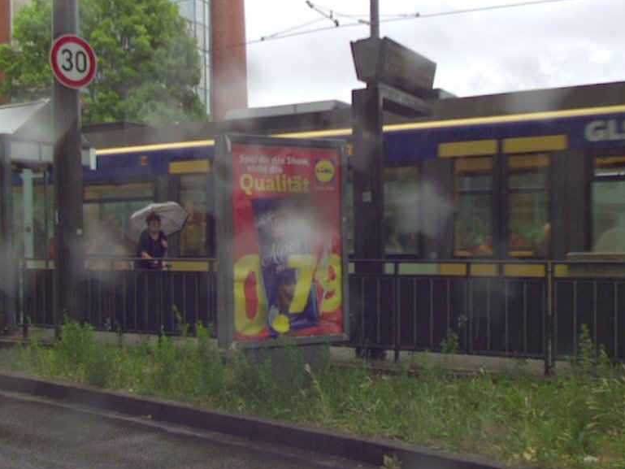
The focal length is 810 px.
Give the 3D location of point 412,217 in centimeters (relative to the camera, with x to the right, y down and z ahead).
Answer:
(127, -21, 1064)

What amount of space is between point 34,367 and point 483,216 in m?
5.60

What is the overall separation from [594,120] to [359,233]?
338 cm

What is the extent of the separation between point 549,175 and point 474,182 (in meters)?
0.89

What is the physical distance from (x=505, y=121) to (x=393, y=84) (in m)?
2.09

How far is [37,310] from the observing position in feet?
32.5

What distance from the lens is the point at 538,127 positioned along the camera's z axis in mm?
9909

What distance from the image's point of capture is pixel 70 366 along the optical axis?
8.55 metres

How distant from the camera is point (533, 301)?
7.40m

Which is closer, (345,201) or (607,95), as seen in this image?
(345,201)

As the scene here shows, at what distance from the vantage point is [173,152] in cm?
1224

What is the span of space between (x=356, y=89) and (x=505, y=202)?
2.81 metres

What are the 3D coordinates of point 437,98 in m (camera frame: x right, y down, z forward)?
(1.59, -1.68, 10.55)

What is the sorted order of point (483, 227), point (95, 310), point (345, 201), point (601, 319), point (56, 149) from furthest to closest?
point (56, 149)
point (483, 227)
point (95, 310)
point (345, 201)
point (601, 319)

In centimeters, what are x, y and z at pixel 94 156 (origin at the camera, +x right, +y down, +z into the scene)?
(-323, -112, 1179)

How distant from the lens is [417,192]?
34.3 feet

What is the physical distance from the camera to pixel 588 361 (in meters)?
6.30

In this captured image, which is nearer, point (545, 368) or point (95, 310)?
point (545, 368)

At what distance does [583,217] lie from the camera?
9716 millimetres

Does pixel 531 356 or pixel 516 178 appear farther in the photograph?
pixel 516 178

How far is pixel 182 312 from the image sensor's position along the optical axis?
9.03m

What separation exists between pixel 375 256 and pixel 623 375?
8.09 feet

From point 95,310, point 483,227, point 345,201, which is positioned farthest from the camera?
point 483,227
